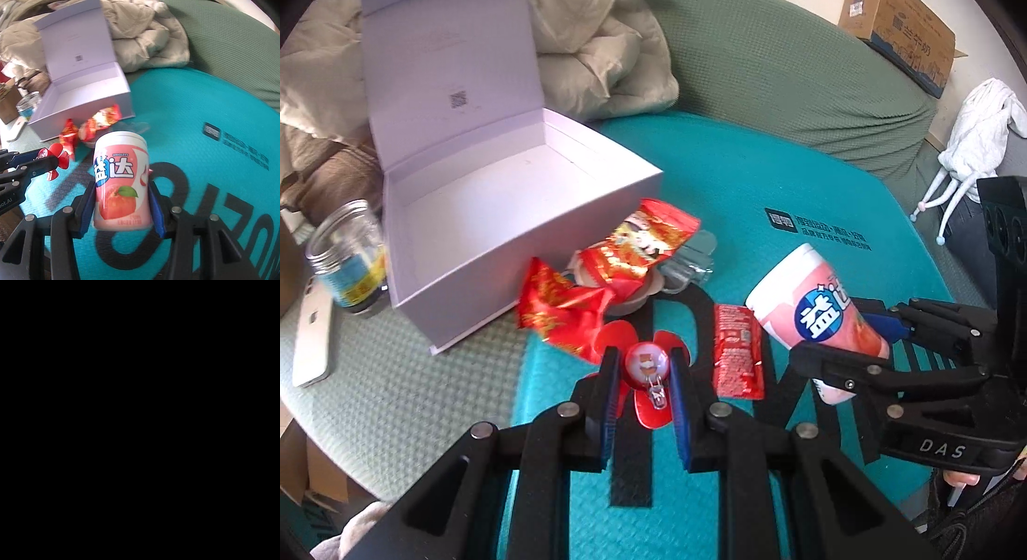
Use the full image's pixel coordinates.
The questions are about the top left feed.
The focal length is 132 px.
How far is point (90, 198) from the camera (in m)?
0.091
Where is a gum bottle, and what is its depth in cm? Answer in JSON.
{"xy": [121, 183], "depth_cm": 9.4}
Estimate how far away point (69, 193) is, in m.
0.189
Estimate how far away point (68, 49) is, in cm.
30.8
